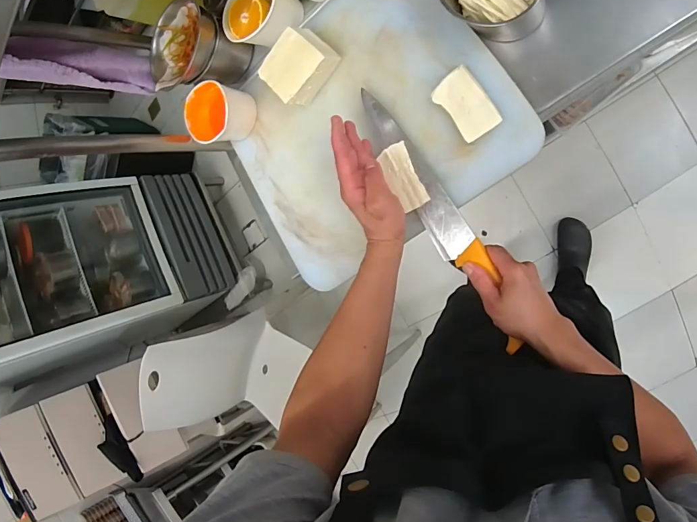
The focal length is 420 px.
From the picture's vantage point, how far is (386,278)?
0.46 metres

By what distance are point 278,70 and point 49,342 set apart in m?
1.16

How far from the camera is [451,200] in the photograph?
0.48 meters

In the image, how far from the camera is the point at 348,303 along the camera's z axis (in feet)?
1.49

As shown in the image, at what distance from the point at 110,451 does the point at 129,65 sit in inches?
42.62

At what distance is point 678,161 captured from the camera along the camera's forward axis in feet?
3.07

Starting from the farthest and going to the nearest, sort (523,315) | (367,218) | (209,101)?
(209,101) → (367,218) → (523,315)

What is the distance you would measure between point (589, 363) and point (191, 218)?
149.9 centimetres

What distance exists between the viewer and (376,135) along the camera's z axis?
19.89 inches

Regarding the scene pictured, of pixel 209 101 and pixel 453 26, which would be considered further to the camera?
pixel 209 101

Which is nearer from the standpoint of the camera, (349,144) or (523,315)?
(523,315)

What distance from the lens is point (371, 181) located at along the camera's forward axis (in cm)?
45.8

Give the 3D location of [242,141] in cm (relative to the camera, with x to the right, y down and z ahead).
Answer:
(-17.0, -19.0, 63.0)

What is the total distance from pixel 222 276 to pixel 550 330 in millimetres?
1376

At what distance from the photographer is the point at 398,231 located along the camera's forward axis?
0.46m

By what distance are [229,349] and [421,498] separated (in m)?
1.08

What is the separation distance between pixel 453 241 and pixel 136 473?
1.16m

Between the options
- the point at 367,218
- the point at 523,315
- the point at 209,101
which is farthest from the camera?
the point at 209,101

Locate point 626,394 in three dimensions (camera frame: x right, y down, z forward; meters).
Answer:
(0.229, 0.112, 0.275)

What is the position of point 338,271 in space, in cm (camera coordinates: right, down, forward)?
(-1.4, 1.4, 58.6)

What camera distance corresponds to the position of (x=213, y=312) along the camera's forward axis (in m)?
1.84

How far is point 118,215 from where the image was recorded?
4.730 ft
